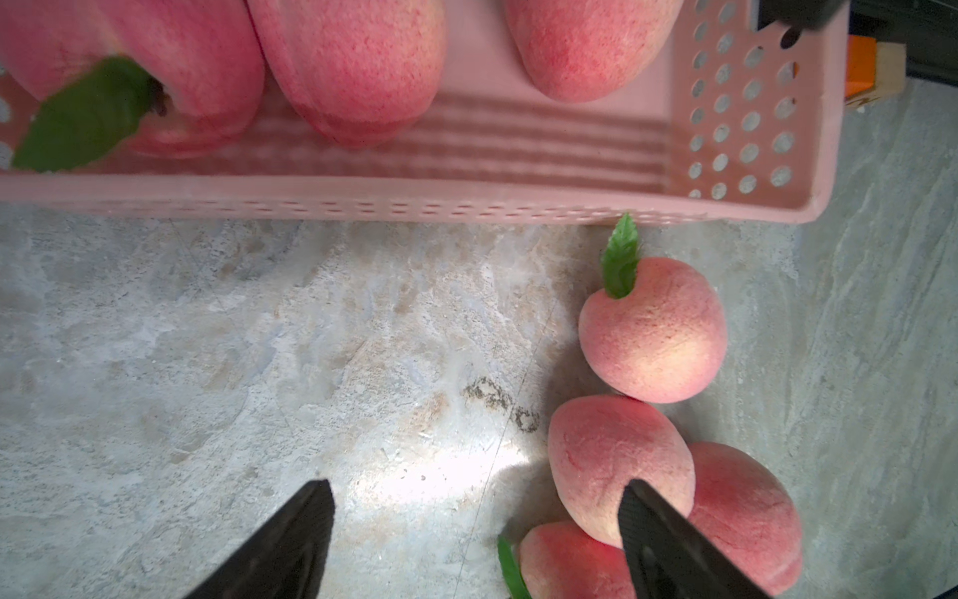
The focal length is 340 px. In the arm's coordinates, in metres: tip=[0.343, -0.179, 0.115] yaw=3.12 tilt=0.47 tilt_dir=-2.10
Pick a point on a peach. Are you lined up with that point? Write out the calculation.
Peach: at (616, 456)
Going straight down, the gripper lands at: (429, 384)
Error right in the picture ≈ 0.086 m
Error up in the picture ≈ -0.025 m
Picture right, in the arm's axes = (cos(yaw), sin(yaw)) = (cos(3.12), sin(3.12)) = (-1.000, 0.022)
Picture up, in the arm's axes = (-sin(yaw), cos(yaw)) = (-0.022, -1.000)
Move = error right × picture right + error up × picture up = 0.086 × (-1.000, 0.022) + (-0.025) × (-0.022, -1.000) = (-0.085, 0.027) m
New position = tip + move = (0.343, -0.179) + (-0.085, 0.027) = (0.258, -0.152) m
Length of the move = √((-0.085)² + 0.027²) = 0.089 m
Lined up (within 0.02 m)? 0.089 ≥ 0.02, so no
